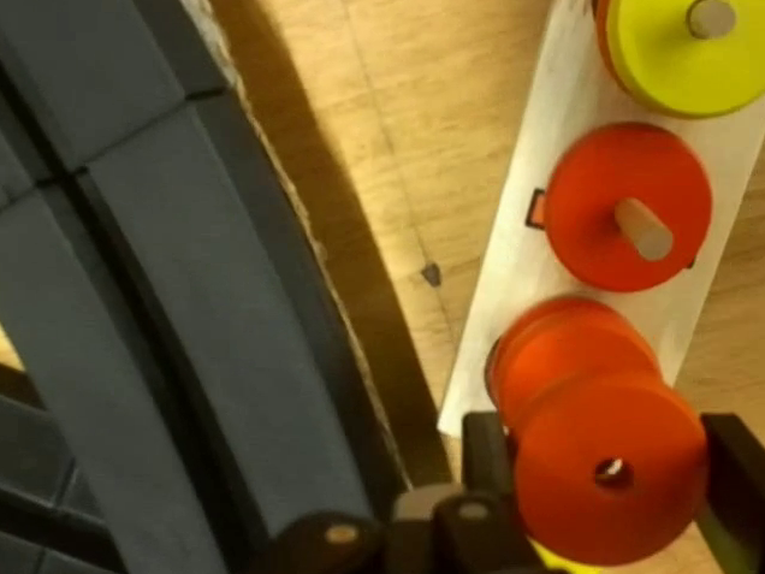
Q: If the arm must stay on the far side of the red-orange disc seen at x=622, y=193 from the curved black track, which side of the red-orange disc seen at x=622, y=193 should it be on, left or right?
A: Right
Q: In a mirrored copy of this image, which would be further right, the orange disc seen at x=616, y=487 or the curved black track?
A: The curved black track
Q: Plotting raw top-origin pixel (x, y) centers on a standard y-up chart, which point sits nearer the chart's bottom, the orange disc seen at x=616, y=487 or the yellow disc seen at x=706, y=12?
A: The yellow disc
